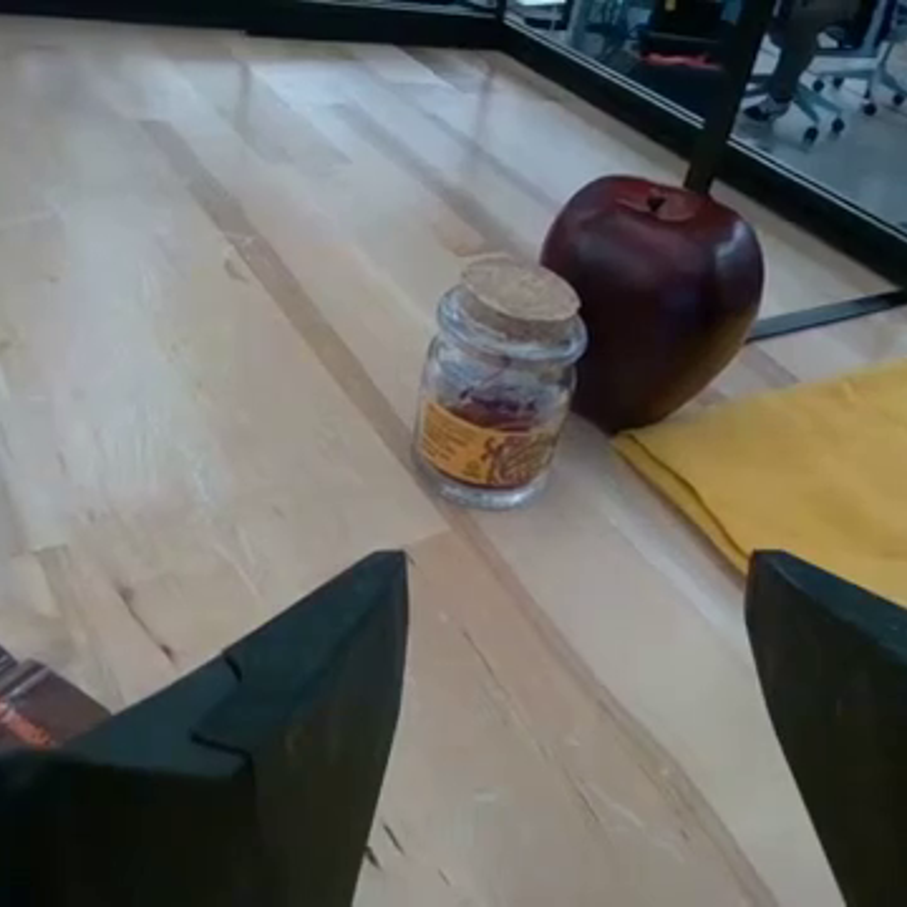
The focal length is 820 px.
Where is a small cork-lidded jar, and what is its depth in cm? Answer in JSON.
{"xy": [502, 381], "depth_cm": 20.5}
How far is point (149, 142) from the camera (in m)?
0.372
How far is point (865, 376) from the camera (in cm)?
32.2
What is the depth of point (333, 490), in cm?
22.2
